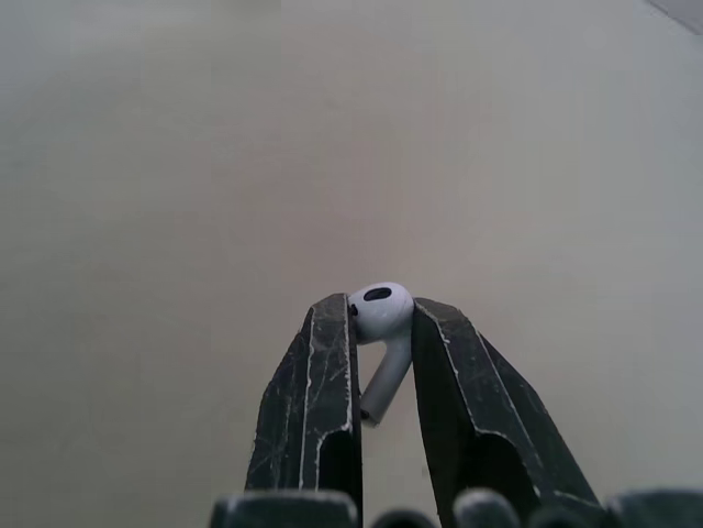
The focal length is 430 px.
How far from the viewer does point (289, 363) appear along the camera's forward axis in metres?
0.070

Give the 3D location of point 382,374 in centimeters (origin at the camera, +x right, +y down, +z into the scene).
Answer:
(0.6, 2.4, 9.6)

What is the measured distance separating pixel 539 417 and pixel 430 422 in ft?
0.070

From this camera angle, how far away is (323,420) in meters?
0.059

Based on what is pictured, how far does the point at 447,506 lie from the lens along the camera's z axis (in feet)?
0.215

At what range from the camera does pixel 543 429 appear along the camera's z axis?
60mm

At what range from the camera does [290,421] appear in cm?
6.0

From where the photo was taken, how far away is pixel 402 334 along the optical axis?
0.303 ft

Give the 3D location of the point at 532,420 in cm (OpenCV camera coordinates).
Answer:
(2.5, 2.2, 6.1)

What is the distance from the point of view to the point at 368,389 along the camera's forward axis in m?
0.096

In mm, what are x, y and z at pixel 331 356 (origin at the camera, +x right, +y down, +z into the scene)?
(-4, 15, 69)

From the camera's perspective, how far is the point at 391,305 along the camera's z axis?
91 mm

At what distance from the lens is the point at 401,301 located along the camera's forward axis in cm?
9.2
